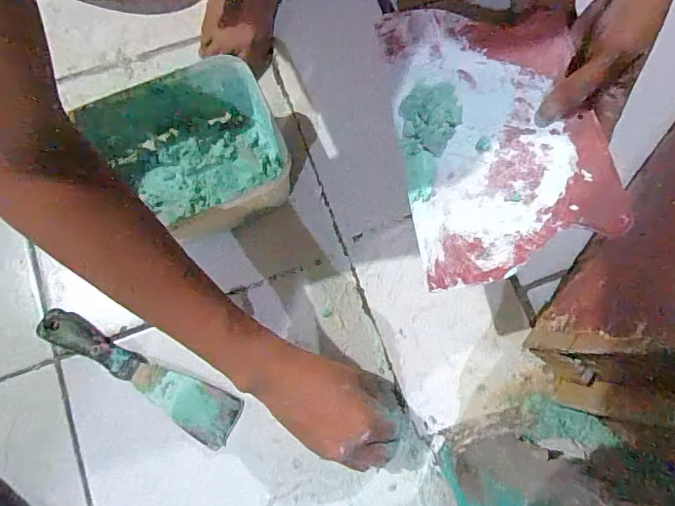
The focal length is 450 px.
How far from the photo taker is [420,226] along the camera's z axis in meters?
0.300

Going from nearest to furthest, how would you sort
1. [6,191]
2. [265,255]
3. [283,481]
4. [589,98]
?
[6,191]
[589,98]
[283,481]
[265,255]

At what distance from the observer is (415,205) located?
303mm

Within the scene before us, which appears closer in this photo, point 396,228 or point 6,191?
point 6,191

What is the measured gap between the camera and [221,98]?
453mm

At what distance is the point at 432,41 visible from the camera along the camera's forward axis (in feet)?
1.096

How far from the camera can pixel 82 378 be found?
1.364 ft

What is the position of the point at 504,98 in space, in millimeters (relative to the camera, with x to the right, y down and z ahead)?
(122, -113, 323)

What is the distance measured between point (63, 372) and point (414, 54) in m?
0.415

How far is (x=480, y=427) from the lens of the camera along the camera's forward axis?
0.379 meters

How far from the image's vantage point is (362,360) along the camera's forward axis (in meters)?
0.424

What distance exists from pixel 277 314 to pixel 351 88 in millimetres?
243

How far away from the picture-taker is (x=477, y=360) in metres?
0.387

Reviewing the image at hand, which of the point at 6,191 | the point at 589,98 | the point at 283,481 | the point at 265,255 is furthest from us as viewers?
the point at 265,255

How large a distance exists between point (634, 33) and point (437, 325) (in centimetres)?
26.4

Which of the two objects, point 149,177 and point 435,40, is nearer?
point 435,40

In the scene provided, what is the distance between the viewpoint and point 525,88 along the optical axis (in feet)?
1.063

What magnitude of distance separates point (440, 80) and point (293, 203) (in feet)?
0.648

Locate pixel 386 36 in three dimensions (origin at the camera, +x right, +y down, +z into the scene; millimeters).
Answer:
(37, -162, 333)

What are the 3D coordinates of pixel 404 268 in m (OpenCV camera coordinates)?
(0.063, 0.015, 0.420)

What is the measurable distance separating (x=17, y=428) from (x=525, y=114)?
50.8 centimetres

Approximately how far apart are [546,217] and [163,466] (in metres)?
0.384

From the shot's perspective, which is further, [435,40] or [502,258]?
[435,40]
